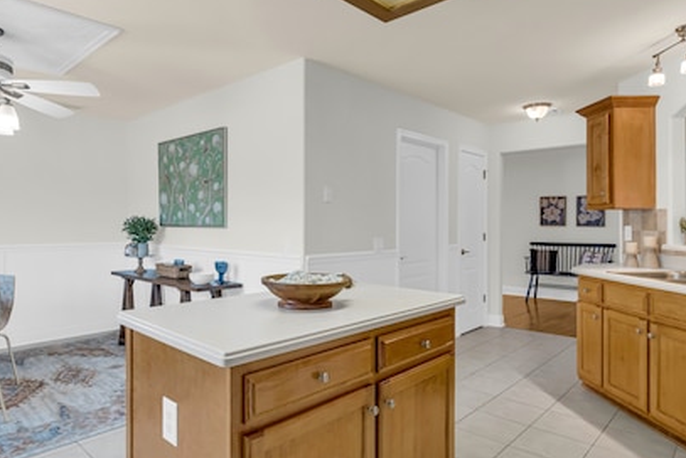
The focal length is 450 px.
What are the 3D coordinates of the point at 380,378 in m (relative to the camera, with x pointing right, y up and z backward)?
(0.12, -0.52, -1.59)

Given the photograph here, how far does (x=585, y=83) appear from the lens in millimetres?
3893

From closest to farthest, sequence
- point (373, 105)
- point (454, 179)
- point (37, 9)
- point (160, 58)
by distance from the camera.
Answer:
point (37, 9) < point (160, 58) < point (373, 105) < point (454, 179)

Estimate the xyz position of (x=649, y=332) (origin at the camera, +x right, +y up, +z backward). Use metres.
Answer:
(1.80, -0.61, -2.78)

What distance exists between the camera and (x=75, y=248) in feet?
15.4

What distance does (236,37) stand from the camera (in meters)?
2.79

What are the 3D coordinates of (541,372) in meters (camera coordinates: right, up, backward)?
(1.65, -1.20, -3.87)

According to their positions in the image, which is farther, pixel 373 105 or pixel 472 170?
pixel 472 170

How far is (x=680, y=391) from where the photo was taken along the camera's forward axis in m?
2.57

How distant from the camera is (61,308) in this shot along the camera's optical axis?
459 centimetres

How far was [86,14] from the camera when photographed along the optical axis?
2.41 m

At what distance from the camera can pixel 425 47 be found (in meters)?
3.04

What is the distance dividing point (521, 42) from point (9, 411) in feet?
13.6

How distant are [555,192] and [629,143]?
4.08 metres

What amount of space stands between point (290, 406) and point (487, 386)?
2666mm

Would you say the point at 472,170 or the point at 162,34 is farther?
the point at 472,170

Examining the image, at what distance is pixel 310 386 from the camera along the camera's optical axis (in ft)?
4.41

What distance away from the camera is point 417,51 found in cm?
310

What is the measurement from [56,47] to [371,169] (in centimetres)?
244

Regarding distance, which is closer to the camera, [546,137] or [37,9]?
[37,9]

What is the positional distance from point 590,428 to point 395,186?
224cm

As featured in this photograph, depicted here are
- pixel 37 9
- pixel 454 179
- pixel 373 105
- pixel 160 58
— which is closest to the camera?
pixel 37 9

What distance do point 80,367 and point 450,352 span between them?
332 centimetres
